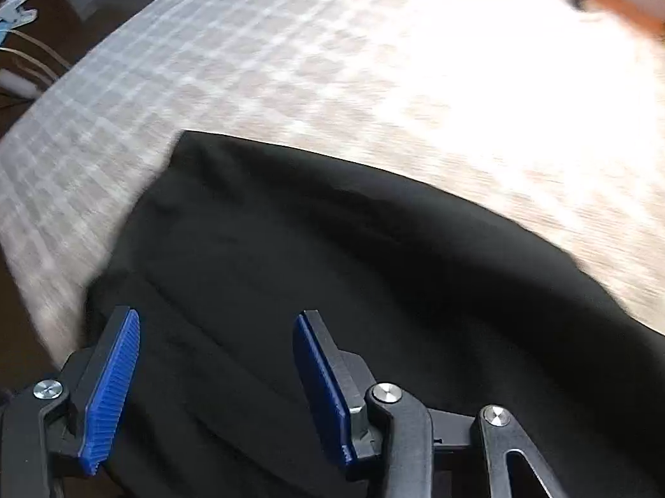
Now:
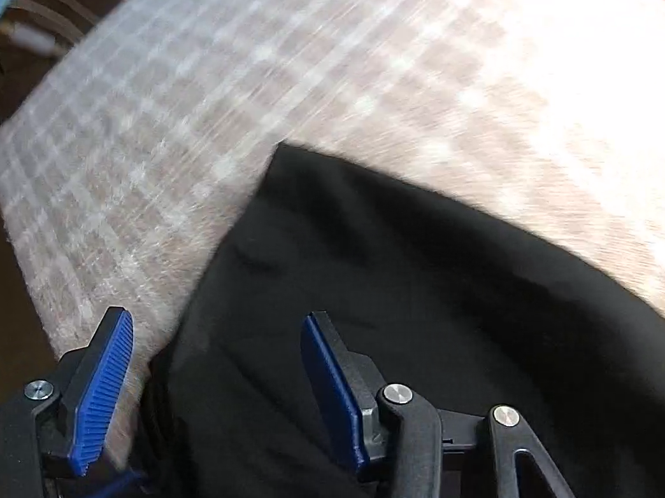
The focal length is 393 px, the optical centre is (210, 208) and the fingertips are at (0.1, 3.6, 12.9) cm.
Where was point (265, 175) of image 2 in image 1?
[173, 153]
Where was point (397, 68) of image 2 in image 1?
[278, 79]
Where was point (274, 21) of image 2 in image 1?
[197, 56]
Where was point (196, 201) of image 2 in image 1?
[130, 179]
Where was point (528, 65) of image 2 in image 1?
[386, 63]
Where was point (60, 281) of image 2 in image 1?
[32, 249]
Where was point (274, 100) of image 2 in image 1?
[189, 110]
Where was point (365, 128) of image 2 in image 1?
[247, 120]
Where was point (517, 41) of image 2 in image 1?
[379, 47]
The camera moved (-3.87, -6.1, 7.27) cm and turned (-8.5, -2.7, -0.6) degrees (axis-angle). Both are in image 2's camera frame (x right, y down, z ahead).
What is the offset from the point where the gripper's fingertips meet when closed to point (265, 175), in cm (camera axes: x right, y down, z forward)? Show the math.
Same point in image 1: (173, 153)
Lens distortion: small
Without the rotation = (173, 153) rotated by (8.5, 2.7, 0.6) degrees = (192, 92)
Shift in y = 92 − 175 = -83 px
Pixels from centre = 92 − 208 = -116 px
Depth = (focal length × move down − pixels from centre × move ahead) ÷ shift = (393 × (-6.1) − (-116) × 7.27) ÷ (-83) = (-2397.3 − (-843.32)) ÷ (-83) = -1553.98 ÷ (-83) = 18.7 cm
Right of the camera = (x − centre x) × depth ÷ focal length = (265 − 210) × 18.7 ÷ 393 = 2.6 cm
Down from the camera = (y − centre y) × depth ÷ focal length = (175 − 208) × 18.7 ÷ 393 = -1.6 cm
From the fingertips = (right, down, depth) − fingertips = (2.6, -1.6, 18.7) − (0.1, 3.6, 12.9) = (2.5, -5.2, 5.8) cm
If I closed now, would that point be between the fingertips? no
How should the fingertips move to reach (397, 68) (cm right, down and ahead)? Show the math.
Same point in image 1: (278, 79)
Lens distortion: too large to triangulate
Estimated depth ≈ 19.3 cm
Right of the camera ≈ 10.6 cm
Down from the camera ≈ -7.9 cm
From the fingertips = (right, down, depth) − fingertips = (10.6, -7.9, 19.3) − (0.1, 3.6, 12.9) = (10.5, -11.5, 6.4) cm
If I closed now, would that point be between the fingertips? no
